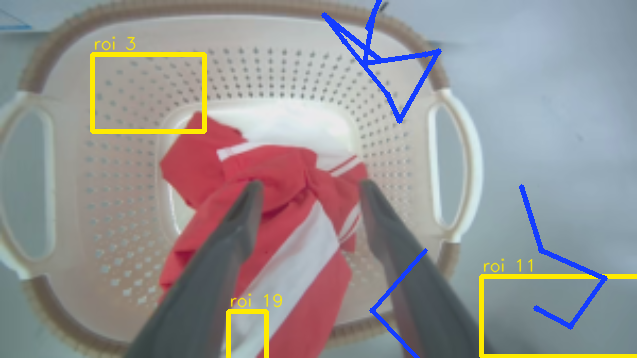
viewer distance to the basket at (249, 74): 25.9 centimeters
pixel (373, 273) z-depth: 22.2 centimeters
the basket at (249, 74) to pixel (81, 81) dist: 13.9 centimeters
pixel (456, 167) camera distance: 36.4 centimeters
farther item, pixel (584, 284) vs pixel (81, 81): pixel (584, 284)
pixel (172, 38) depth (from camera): 19.4 centimeters
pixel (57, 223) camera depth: 16.6 centimeters
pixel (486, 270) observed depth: 37.0 centimeters
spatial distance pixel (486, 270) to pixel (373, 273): 26.4 centimeters
